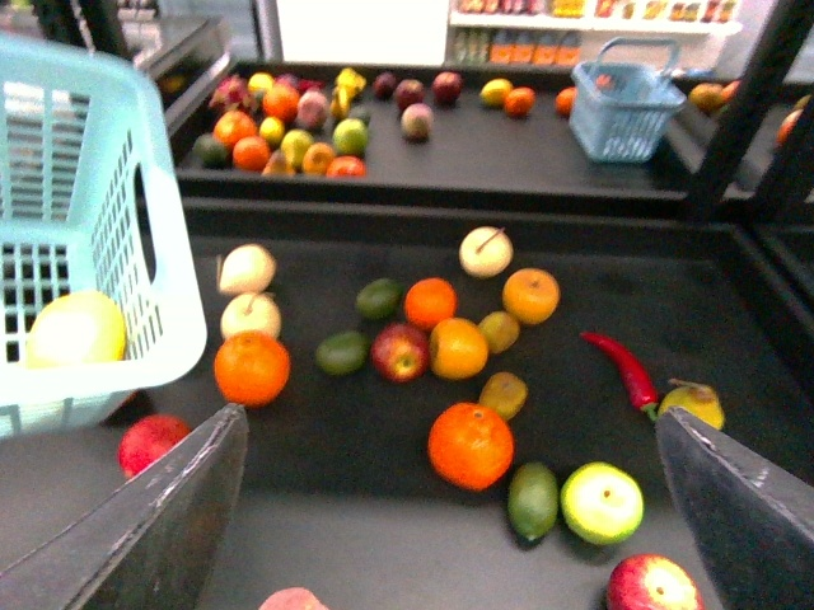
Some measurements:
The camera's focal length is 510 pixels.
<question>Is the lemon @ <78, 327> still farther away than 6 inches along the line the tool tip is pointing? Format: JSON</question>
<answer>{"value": true}</answer>
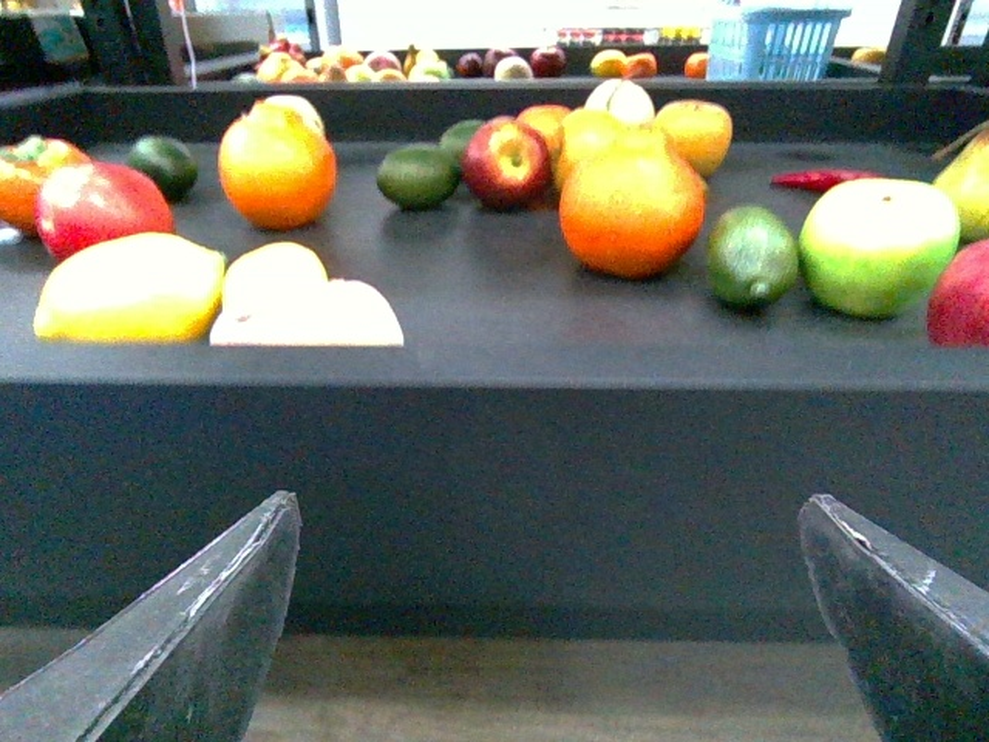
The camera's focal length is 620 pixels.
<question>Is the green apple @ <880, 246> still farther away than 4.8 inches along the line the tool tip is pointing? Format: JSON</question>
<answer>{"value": true}</answer>
